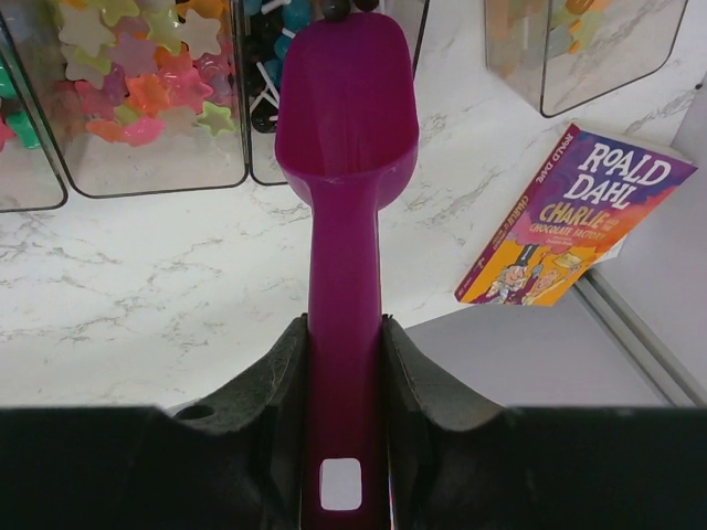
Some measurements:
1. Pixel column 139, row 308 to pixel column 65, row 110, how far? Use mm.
174
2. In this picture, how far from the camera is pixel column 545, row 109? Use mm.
313
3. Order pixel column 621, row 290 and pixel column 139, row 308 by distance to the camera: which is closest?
pixel column 139, row 308
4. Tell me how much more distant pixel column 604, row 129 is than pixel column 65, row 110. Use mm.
136
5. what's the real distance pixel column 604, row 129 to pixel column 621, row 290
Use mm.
244
